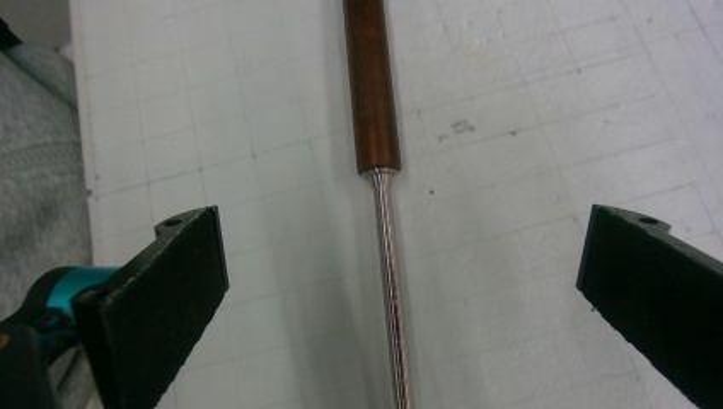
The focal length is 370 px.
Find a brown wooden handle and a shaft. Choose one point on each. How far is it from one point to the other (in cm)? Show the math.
Brown wooden handle: pixel (367, 46), depth ≈ 15.3 cm
Shaft: pixel (381, 174), depth ≈ 14.5 cm
Difference in the image plane ≈ 5.4 cm
Depth difference = 15.3 - 14.5 = 0.8 cm
Distance = √(difference in the image plane² + depth difference²) = √(5.4² + 0.8²) = 5.5 cm
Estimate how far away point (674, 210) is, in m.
0.14
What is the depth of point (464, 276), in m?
0.14
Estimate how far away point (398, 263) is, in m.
0.14
